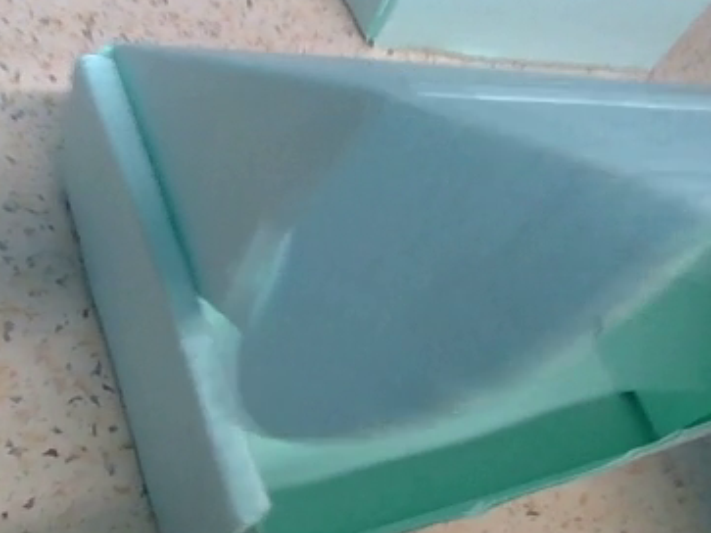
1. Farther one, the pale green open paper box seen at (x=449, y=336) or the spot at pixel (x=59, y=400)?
the spot at pixel (x=59, y=400)
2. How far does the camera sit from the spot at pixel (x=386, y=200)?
approx. 0.085 metres
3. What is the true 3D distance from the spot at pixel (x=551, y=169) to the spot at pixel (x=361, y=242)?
approx. 0.026 metres
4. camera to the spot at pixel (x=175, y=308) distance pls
approx. 0.127 metres
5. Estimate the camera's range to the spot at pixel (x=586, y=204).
approx. 0.067 metres
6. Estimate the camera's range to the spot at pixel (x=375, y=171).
approx. 0.085 metres
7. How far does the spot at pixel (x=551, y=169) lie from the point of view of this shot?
approx. 0.070 metres
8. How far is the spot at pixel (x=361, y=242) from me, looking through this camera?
approx. 0.088 metres
